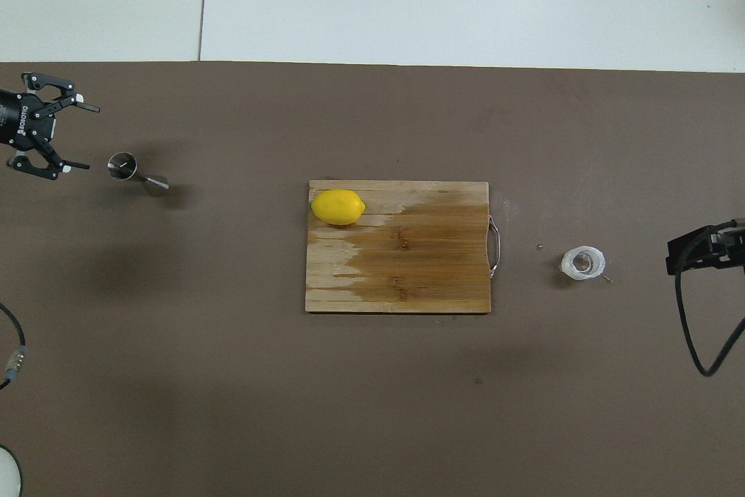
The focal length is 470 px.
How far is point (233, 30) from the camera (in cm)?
93.8
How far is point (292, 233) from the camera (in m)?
0.88
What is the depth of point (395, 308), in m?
0.85
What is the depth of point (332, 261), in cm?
85.9
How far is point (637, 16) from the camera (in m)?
0.96
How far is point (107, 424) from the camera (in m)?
0.82
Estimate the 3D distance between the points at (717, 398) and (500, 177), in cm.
55.8
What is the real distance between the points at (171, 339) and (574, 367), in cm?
72.9
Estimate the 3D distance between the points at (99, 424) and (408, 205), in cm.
66.4
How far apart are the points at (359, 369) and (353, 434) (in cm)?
11.2
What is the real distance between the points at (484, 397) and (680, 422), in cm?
35.4
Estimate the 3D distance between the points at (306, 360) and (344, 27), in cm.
65.3
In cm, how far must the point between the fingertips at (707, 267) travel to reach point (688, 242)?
10.4
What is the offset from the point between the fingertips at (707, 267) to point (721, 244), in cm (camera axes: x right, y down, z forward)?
-5.0, -2.6, -9.7
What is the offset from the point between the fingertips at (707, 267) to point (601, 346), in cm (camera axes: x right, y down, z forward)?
1.1, 15.6, 30.7
